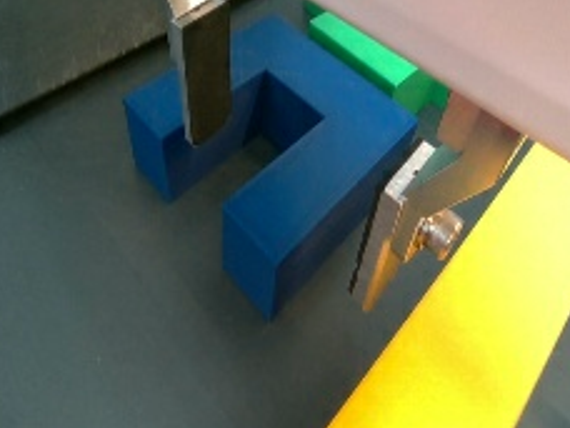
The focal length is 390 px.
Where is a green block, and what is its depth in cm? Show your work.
Pixel: (388, 71)
Edges: (319, 18), (429, 101)
Size in pixels = √((429 − 319)² + (101 − 18)²) = 138 px
Physical size ≈ 7.7 cm
Depth = focal length × physical size / size in pixels = 390 × 7.7 / 138 = 21.8 cm
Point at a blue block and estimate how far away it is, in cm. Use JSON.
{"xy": [338, 138], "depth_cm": 17.7}
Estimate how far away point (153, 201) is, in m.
0.194
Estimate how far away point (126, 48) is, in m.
0.240
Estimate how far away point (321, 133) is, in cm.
17.8
